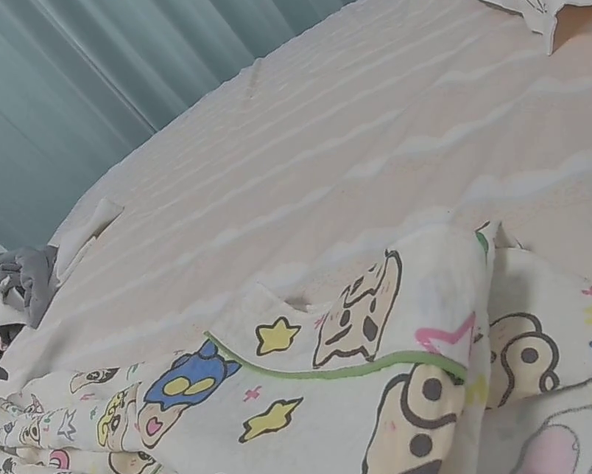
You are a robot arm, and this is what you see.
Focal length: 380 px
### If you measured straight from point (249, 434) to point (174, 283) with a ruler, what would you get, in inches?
8.8 inches

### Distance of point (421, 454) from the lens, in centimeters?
6.7 centimeters

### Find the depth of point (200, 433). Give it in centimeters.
12.4 centimeters

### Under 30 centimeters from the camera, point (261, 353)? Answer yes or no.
Yes

